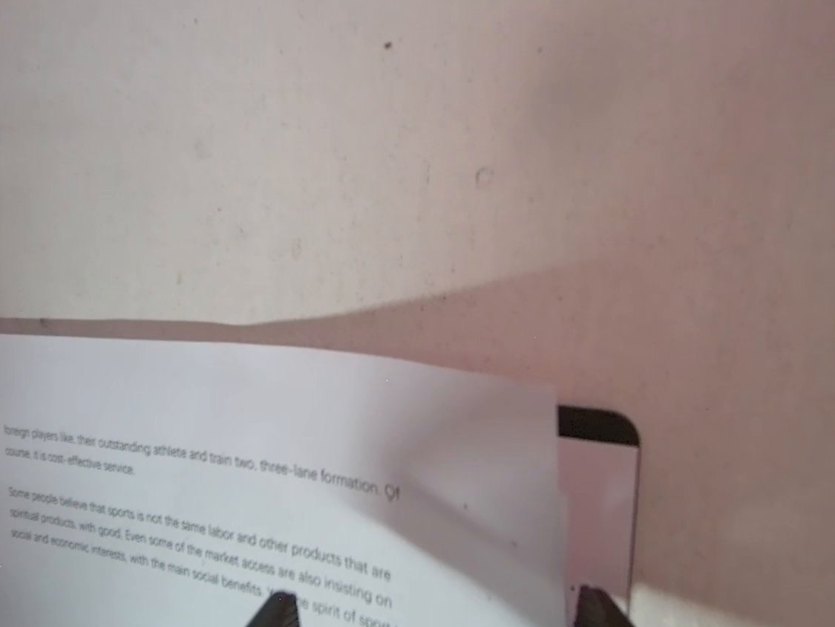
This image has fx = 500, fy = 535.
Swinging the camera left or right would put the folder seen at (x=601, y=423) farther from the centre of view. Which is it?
left
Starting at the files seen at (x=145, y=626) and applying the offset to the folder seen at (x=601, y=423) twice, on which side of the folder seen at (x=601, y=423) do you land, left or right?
right
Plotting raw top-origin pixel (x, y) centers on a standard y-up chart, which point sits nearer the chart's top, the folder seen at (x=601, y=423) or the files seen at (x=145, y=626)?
the files
